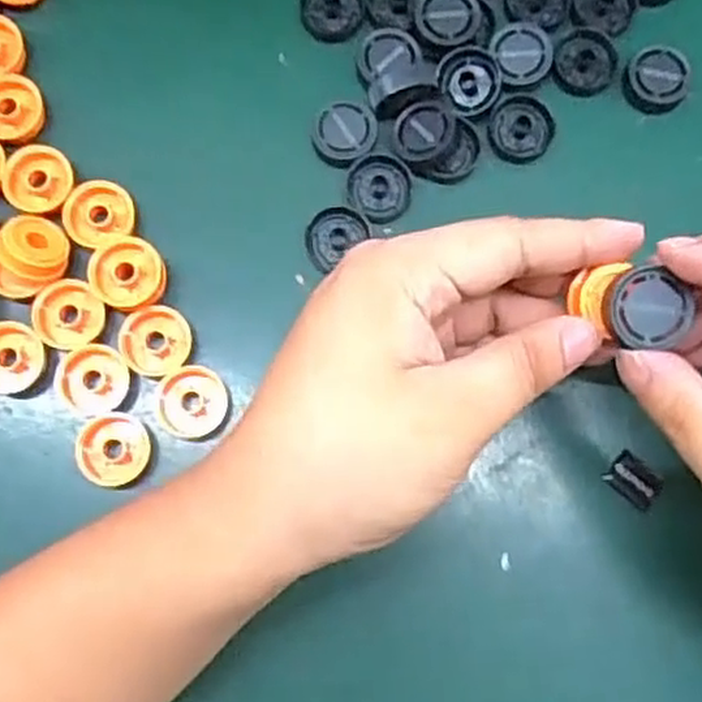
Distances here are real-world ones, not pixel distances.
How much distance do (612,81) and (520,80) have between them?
0.040 meters

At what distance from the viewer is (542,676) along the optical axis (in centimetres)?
31.4

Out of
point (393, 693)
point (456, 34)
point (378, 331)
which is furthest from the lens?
point (456, 34)

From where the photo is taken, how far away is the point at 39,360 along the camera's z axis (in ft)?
1.063

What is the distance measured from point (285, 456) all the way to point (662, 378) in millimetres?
110

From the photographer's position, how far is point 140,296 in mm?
326

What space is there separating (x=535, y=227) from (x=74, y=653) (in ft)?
0.576

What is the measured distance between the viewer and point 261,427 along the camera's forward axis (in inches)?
9.69

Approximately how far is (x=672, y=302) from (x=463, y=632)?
0.140m

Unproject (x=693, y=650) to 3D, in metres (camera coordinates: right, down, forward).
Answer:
(0.126, 0.110, 0.317)

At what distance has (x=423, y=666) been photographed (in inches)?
12.19

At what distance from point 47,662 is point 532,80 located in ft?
0.876

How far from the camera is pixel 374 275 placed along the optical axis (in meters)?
0.242

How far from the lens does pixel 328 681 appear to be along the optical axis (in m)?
0.304

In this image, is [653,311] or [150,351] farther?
[150,351]

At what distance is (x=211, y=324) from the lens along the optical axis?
34.6 centimetres

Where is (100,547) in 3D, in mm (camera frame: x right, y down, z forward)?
(-68, 54, 241)

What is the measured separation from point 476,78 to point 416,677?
226mm

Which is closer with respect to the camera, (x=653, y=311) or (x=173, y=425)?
(x=653, y=311)

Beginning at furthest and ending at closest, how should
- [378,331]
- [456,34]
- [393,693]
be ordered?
[456,34], [393,693], [378,331]

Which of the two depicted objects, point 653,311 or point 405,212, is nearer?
point 653,311

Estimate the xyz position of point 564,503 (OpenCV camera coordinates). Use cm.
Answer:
(8.0, 5.7, 32.5)

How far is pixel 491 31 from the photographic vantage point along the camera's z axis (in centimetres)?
35.3
